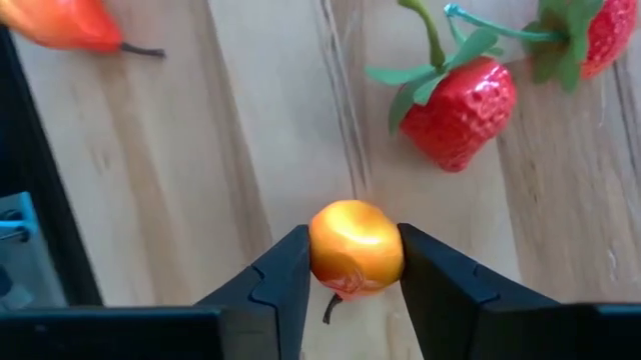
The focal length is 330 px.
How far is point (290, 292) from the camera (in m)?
0.069
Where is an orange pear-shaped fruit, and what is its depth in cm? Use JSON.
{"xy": [61, 23], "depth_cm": 10.8}
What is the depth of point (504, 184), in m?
0.108
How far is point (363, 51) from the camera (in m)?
0.111
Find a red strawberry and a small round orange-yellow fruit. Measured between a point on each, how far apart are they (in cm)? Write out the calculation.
Red strawberry: at (458, 108), depth ≈ 8.1 cm
Small round orange-yellow fruit: at (357, 248), depth ≈ 8.7 cm
Gap across the image ≈ 4.4 cm
Depth gap = 8.7 - 8.1 = 0.6 cm
Distance = sqrt(gap across the image^2 + depth gap^2) = sqrt(4.4^2 + 0.6^2) = 4.4 cm
